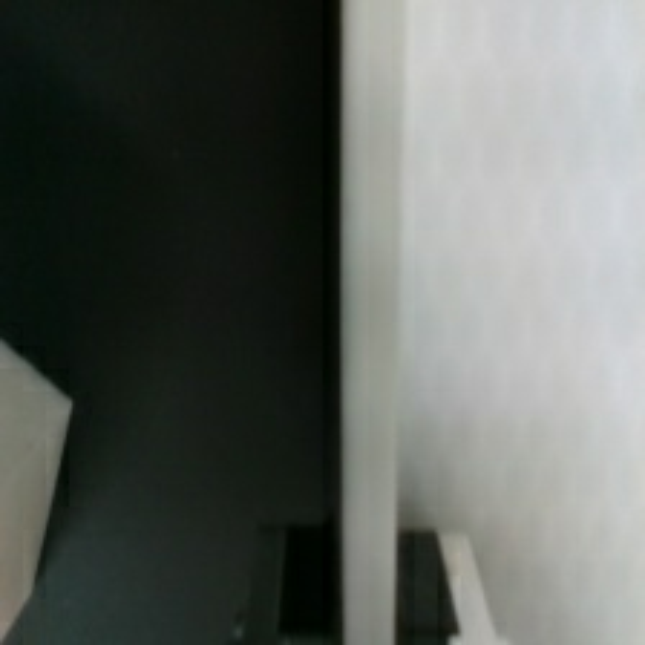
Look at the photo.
Operator: What's the depth to pixel (61,473) (cm)? Leave out the unit.
Robot: 10.1
Operator: Can you tell how far pixel (12,384) is from the camera (cm)? Leave out the unit.
Robot: 9.4
Operator: How much distance separates the camera from pixel (162,361) (cm)? Leave out the unit.
Robot: 9.5
Operator: I need to know if pixel (263,344) is closer than 7 centimetres to the camera. True or false?
Robot: false
